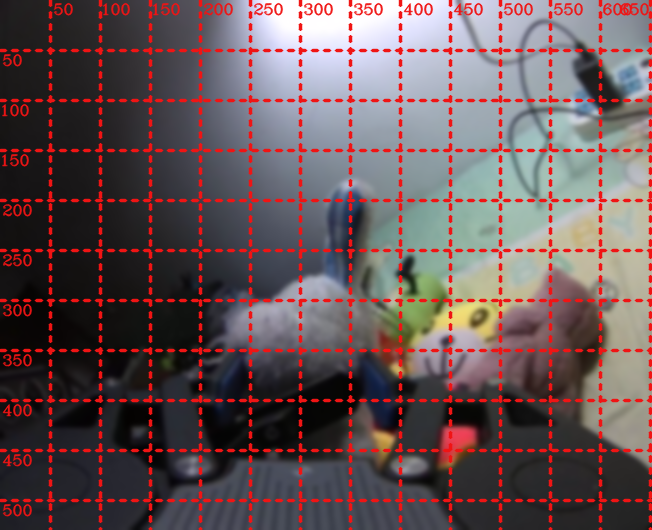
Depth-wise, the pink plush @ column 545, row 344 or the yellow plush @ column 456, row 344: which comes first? The pink plush.
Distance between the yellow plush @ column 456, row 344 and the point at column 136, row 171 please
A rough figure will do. Roughly 953 mm.
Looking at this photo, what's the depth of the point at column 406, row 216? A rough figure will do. Roughly 727 mm.
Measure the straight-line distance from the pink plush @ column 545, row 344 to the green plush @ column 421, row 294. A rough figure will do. Roughly 203 mm.
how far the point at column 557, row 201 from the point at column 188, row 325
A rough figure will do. Roughly 890 mm.
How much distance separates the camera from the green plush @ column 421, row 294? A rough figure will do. Roughly 420 mm.
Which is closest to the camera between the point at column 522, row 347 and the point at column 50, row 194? The point at column 522, row 347.
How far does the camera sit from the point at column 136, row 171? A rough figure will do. Roughly 914 mm.
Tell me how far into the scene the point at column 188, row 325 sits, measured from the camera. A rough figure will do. Roughly 938 mm.
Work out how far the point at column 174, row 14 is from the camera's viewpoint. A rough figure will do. Roughly 556 mm.
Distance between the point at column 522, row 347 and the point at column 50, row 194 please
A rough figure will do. Roughly 1601 mm.
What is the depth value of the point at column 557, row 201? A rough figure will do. Roughly 383 mm.
